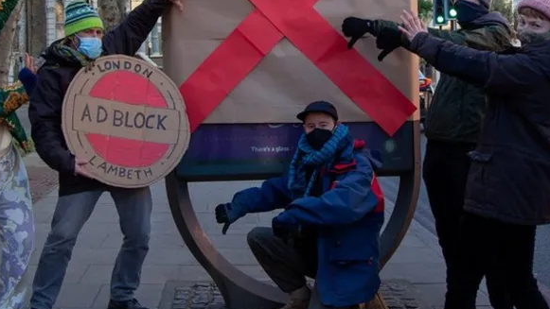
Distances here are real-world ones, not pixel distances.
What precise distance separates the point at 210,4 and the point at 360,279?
1665 mm

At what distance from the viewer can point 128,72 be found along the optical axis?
5091 mm

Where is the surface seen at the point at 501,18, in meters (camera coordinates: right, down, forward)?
(1.19, -0.72, 5.01)

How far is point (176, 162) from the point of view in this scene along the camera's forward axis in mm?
5084

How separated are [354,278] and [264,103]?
3.51 ft

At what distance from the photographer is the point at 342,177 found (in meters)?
4.87

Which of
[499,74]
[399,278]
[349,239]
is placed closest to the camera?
[499,74]

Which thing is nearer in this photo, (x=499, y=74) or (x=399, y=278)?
(x=499, y=74)

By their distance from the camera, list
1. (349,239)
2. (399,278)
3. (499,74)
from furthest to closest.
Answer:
1. (399,278)
2. (349,239)
3. (499,74)

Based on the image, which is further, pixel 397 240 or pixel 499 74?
pixel 397 240

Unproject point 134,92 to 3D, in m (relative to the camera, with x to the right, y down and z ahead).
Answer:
(-0.74, -0.33, 5.08)

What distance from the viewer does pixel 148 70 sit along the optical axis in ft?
16.6

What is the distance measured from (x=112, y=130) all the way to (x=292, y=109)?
0.98 metres

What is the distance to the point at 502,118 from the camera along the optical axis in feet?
13.7

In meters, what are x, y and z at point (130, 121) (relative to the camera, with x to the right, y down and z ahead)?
(-0.76, -0.17, 5.07)

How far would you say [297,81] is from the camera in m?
5.21

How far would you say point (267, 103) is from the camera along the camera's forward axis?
5.24m

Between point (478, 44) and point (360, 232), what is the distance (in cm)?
113

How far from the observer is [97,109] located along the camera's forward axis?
5.04m

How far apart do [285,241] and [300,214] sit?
15.7 inches

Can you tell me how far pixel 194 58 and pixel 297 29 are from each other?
0.58m

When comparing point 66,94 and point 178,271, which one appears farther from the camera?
point 178,271

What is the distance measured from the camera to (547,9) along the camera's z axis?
13.6ft
